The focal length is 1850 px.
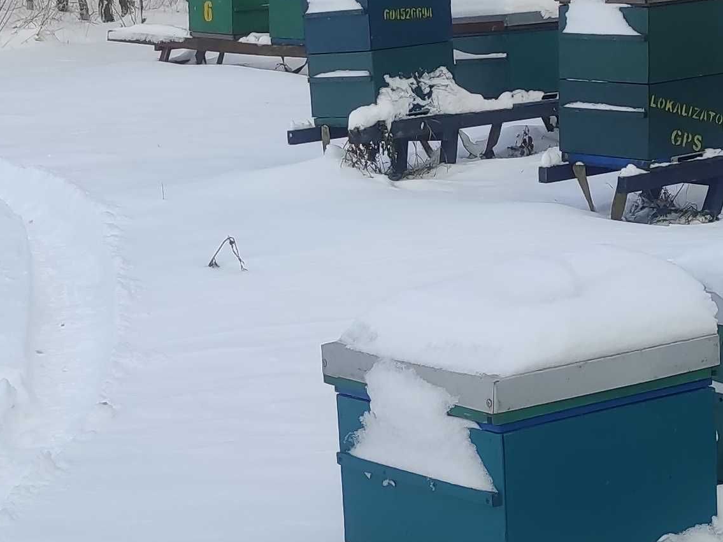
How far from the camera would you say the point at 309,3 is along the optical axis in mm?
10623

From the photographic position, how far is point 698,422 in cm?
415

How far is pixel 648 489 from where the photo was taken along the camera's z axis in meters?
4.11

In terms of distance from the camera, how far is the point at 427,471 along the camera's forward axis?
13.3ft

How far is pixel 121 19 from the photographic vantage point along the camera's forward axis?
66.9ft

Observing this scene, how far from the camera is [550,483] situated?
394 cm

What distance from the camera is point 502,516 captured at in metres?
3.88

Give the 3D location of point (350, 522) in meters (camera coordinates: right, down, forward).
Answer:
(-0.03, 0.60, 4.38)

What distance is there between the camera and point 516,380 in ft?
12.4

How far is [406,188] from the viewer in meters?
10.1

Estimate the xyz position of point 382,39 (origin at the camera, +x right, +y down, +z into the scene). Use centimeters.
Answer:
(11, -126, 1032)
